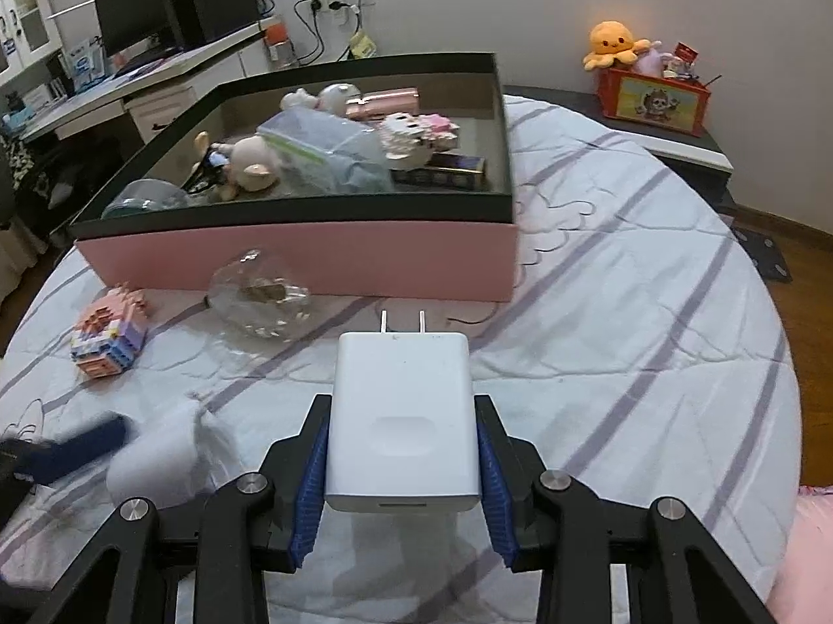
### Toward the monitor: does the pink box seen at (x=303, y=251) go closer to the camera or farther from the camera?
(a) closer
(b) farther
b

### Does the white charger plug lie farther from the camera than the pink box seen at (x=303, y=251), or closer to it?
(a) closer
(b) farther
a

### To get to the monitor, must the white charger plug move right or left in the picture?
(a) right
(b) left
b

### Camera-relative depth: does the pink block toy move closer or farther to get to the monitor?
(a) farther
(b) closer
a

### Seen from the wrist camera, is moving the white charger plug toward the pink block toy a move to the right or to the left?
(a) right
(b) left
b

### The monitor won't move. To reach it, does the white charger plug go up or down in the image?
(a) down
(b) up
b

